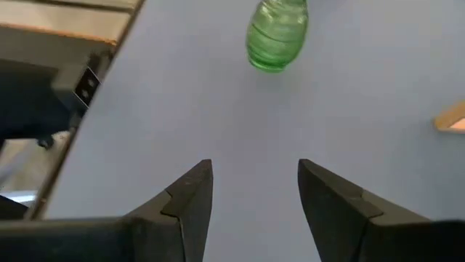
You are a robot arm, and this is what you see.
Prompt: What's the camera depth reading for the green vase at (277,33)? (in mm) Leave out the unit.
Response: 275

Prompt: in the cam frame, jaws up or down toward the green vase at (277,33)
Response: up

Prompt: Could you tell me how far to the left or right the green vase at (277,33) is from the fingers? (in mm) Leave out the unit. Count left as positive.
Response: -43

